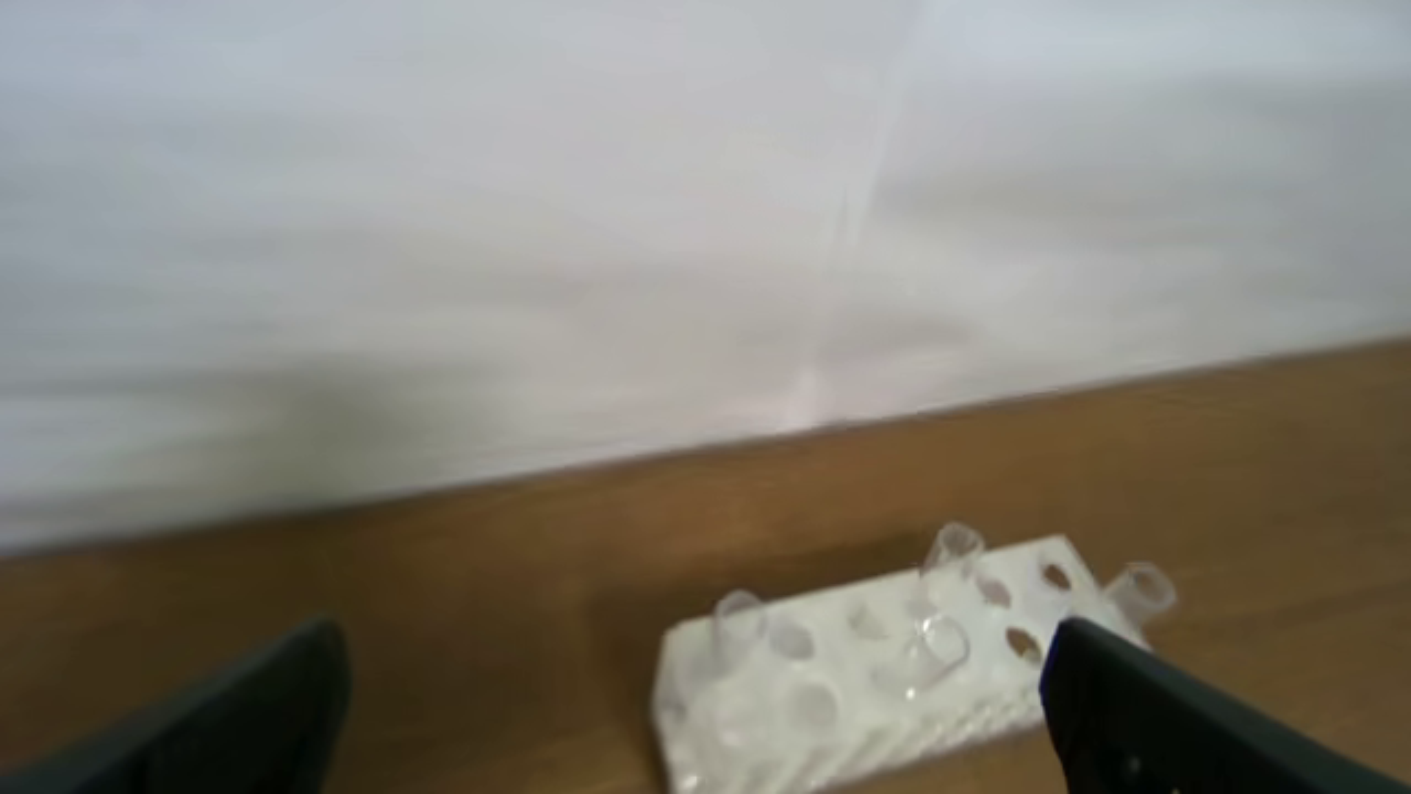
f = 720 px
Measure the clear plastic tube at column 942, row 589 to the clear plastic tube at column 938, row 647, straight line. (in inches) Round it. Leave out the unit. 1
